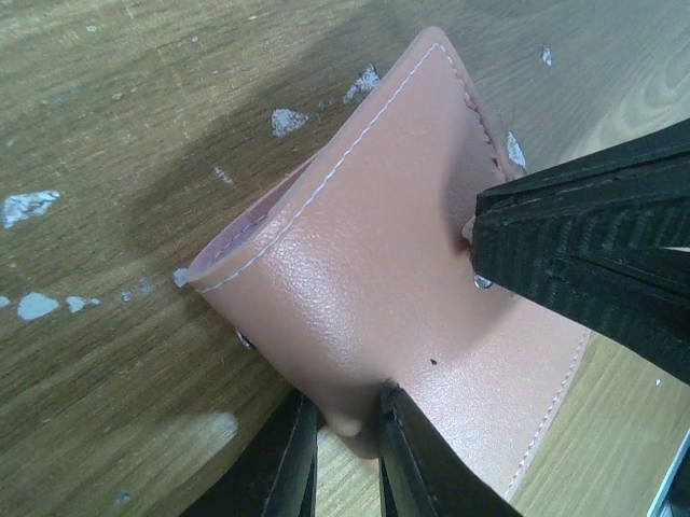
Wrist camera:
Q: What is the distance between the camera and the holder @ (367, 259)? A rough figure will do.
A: It's about 8 centimetres away.
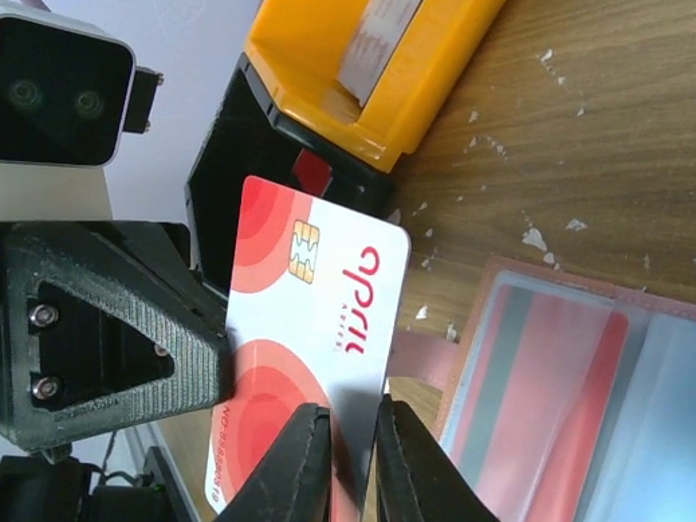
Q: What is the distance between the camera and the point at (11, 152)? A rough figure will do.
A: It's about 15 centimetres away.
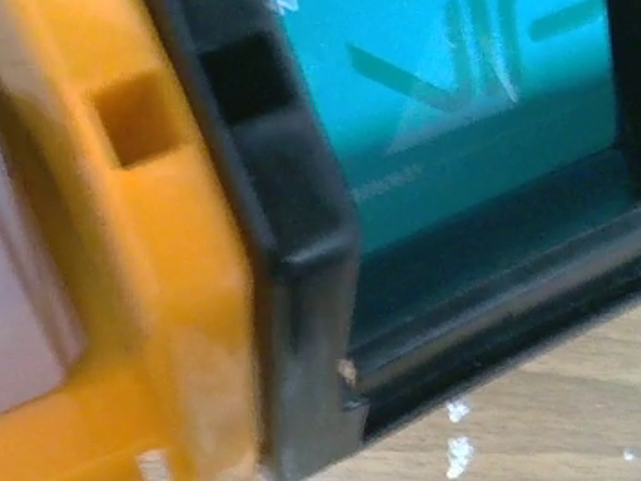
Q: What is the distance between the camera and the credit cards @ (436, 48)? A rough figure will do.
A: It's about 14 centimetres away.
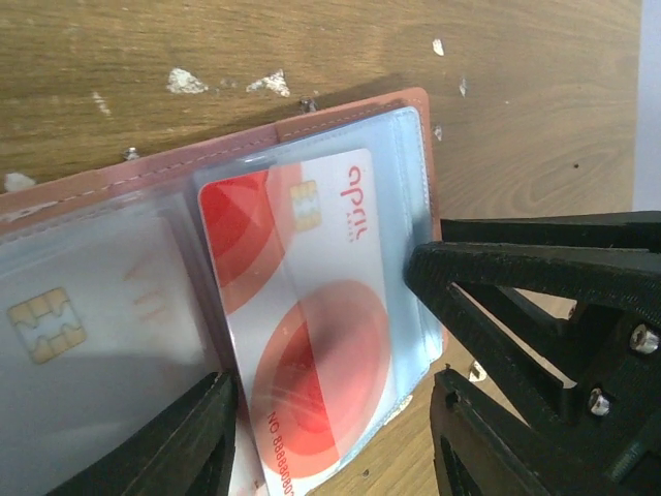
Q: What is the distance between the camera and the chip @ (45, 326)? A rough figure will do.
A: It's about 7 centimetres away.
